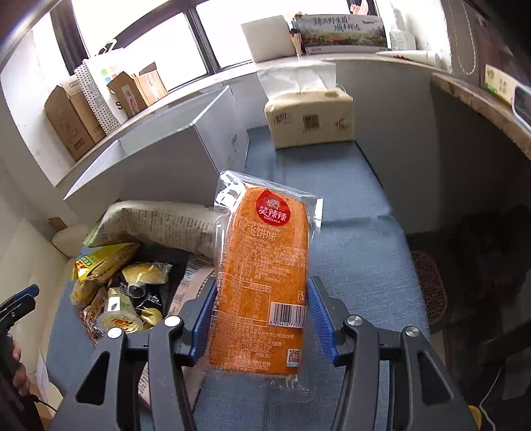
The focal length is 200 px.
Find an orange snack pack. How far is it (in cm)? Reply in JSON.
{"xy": [266, 226], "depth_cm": 12.7}
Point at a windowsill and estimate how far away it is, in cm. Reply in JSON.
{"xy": [211, 83], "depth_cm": 37.1}
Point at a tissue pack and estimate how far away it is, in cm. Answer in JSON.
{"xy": [318, 115], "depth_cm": 26.0}
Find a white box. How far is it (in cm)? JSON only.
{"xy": [174, 157], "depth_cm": 18.0}
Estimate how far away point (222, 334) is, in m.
0.090
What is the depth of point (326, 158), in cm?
27.0
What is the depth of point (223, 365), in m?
0.082
